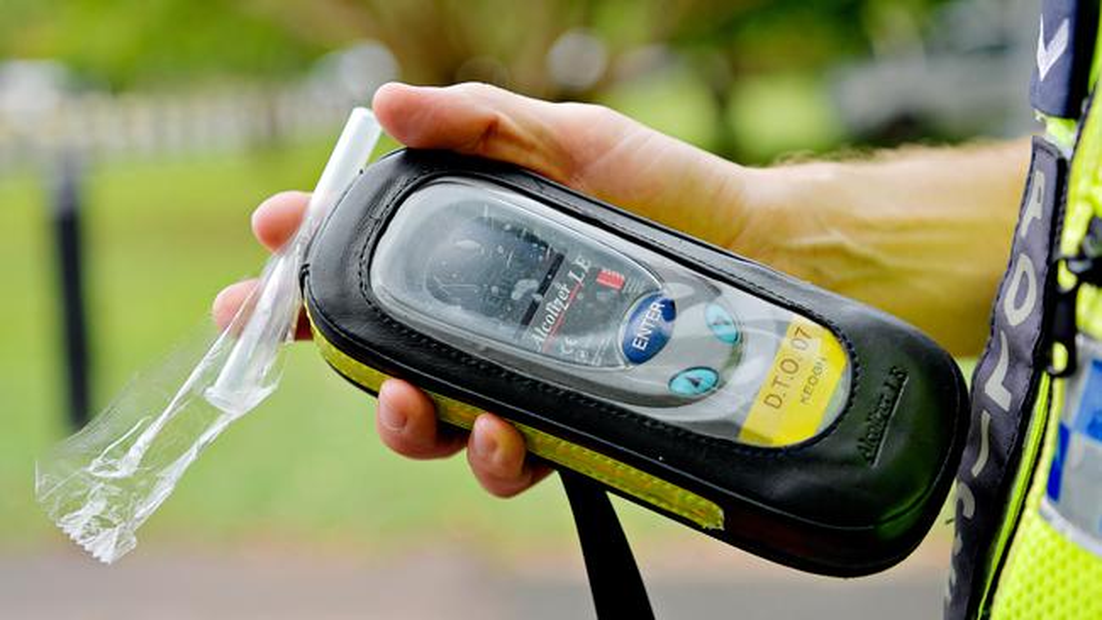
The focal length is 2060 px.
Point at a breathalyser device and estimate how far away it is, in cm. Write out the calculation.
Position in the image: (643, 359)
Opposite edges: (322, 227), (948, 487)
Span in pixels = √((948 − 322)² + (487 − 227)²) = 678 px
True span ≈ 18.1 cm
Depth = focal length × true span ÷ span in pixels = 2060 × 18.1 ÷ 678 = 55.0 cm
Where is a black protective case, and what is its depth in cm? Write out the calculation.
Position in the image: (750, 485)
Opposite edges: (312, 246), (948, 485)
Span in pixels = √((948 − 312)² + (485 − 246)²) = 679 px
True span ≈ 17.7 cm
Depth = focal length × true span ÷ span in pixels = 2060 × 17.7 ÷ 679 = 53.7 cm
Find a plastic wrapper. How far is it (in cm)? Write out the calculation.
Position in the image: (189, 390)
Opposite edges: (70, 536), (378, 129)
Span in pixels = √((378 − 70)² + (536 − 129)²) = 510 px
True span ≈ 14.9 cm
Depth = focal length × true span ÷ span in pixels = 2060 × 14.9 ÷ 510 = 60.2 cm
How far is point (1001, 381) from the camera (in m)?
0.52
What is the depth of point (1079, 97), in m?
0.49
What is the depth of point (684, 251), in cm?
56.8
